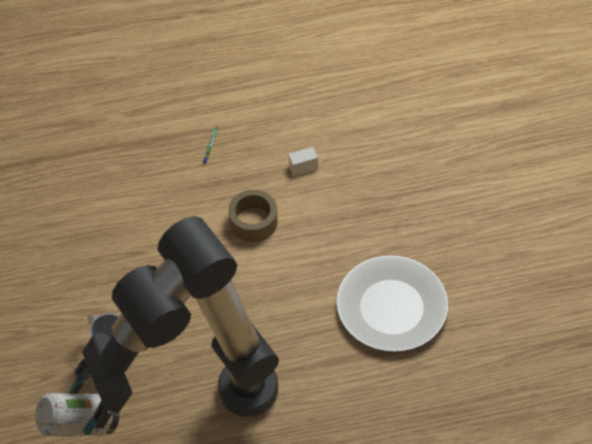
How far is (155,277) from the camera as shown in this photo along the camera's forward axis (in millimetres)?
1883

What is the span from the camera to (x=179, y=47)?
9.500 feet

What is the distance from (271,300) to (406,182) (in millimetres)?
420

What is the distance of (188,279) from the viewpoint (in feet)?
6.096

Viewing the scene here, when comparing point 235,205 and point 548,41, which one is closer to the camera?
point 235,205

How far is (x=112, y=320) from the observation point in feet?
7.759

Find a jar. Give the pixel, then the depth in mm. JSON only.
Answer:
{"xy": [70, 415], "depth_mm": 1986}

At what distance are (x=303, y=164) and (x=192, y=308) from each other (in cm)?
41.6

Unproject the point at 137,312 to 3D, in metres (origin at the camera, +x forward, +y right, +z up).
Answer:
(1.861, -0.245, -0.139)

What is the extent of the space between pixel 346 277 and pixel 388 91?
0.537 metres

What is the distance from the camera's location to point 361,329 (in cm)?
243.2

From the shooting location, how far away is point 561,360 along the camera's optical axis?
94.52 inches

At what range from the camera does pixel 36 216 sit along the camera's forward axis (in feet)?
8.586

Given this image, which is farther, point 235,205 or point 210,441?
point 235,205

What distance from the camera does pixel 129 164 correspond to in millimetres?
2696

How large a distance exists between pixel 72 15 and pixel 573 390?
1503 mm

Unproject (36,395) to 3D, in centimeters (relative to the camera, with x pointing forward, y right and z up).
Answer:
(237.1, -51.0, -34.1)

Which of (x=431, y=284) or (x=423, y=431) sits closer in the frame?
(x=423, y=431)
